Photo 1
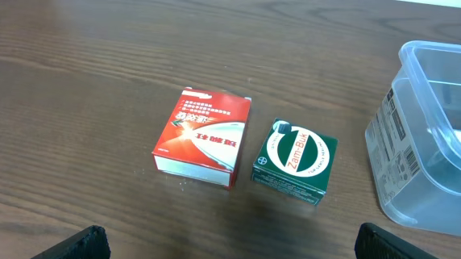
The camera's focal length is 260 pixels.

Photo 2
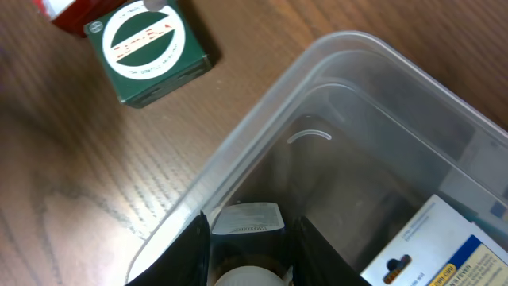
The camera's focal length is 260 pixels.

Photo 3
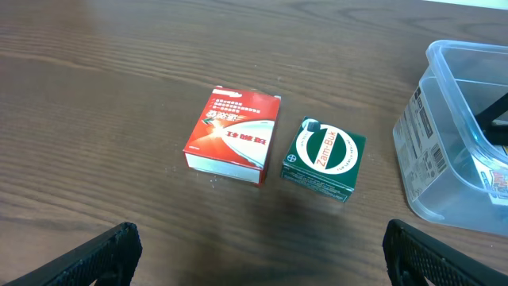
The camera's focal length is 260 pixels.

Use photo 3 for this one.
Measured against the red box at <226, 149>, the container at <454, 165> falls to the right in the image.
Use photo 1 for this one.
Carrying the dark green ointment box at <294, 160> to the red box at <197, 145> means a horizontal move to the left in the frame.
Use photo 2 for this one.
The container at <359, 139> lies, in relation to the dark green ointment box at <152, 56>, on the right side of it in the image.
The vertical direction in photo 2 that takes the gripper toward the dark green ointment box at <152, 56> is up.
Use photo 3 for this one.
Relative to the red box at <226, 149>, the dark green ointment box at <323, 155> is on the right in the image.
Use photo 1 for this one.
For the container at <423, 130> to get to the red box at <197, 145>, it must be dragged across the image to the left.
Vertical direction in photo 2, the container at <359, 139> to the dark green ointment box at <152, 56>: up.
